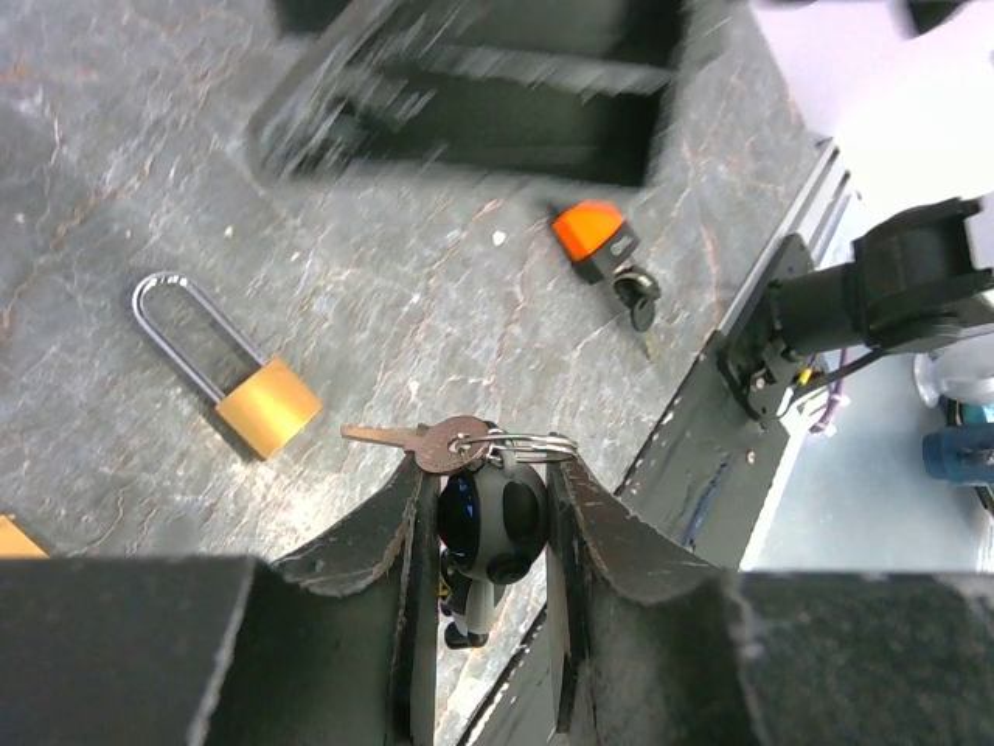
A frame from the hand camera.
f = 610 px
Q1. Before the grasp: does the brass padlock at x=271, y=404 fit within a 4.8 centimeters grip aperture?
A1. yes

